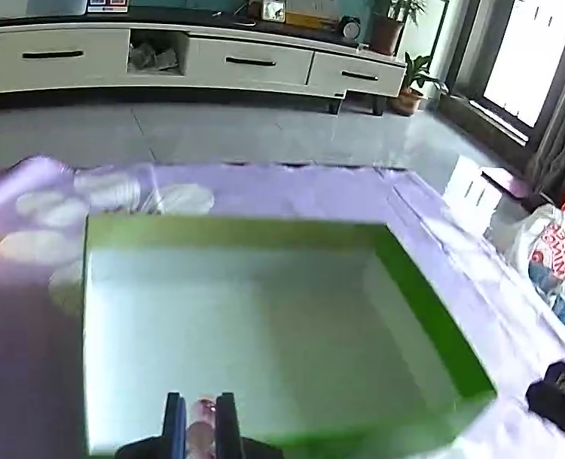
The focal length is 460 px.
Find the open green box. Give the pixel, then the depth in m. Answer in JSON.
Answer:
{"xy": [424, 301], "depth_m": 0.382}

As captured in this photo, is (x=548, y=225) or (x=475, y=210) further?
(x=475, y=210)

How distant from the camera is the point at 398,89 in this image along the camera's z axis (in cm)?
240.8

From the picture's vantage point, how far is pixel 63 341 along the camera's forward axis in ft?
1.041

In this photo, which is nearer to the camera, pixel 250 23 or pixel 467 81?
pixel 250 23

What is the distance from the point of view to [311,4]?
2.174 meters

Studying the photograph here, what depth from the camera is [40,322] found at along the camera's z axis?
32.5 centimetres

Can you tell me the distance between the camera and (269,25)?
6.517ft

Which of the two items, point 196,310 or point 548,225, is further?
point 548,225

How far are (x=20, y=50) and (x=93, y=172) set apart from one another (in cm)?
133.5

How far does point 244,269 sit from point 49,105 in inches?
66.24

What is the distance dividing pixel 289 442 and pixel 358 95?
240.2 centimetres

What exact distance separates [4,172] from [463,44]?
2.976 m

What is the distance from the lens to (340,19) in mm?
2272

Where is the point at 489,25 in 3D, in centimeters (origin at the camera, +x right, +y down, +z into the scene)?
(144.4, -139.5, 270.8)

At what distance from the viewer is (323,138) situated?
2025mm

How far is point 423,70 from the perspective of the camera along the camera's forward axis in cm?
266.1

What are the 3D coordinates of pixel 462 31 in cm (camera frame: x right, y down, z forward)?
(122.2, -131.3, 270.3)
